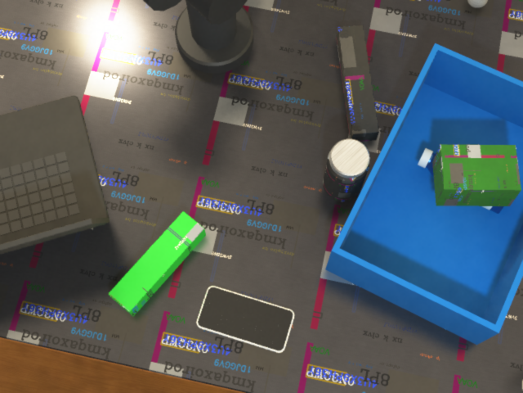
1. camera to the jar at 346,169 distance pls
1.17 metres
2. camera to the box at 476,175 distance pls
1.16 metres
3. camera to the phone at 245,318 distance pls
1.22 metres
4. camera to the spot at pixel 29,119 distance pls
1.32 metres
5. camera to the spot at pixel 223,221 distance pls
1.28 metres
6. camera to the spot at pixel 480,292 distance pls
1.24 metres
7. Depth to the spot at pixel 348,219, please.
1.15 metres
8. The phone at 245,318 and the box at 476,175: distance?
0.41 metres
